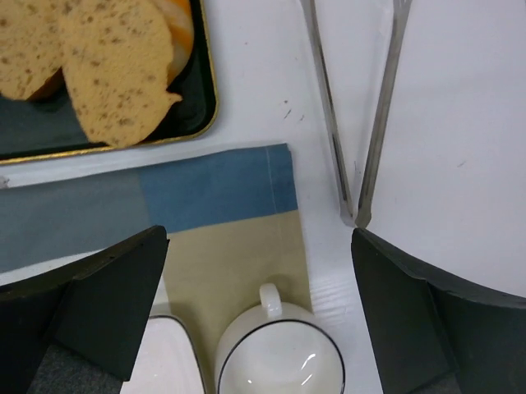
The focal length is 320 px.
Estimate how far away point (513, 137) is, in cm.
35.4
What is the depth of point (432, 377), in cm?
7.6
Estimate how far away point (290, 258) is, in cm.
29.9
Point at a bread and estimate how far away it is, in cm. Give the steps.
Location: (117, 51)
Edges: (64, 79), (169, 62)
Apparent size = √((169 − 64)² + (79 − 62)²) = 106 px
Physical size ≈ 7.7 cm
Distance from the camera = focal length × physical size ÷ apparent size = 320 × 7.7 ÷ 106 = 23.2 cm
